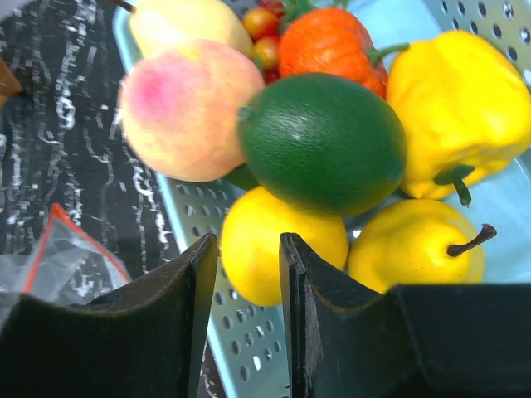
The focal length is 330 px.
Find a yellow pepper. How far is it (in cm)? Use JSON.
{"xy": [456, 99], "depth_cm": 15.4}
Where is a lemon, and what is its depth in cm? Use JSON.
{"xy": [315, 224], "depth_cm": 18.0}
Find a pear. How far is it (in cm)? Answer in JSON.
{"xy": [415, 249], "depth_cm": 14.6}
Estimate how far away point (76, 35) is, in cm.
38.4
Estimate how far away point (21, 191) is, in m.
0.398
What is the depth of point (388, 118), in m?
0.140
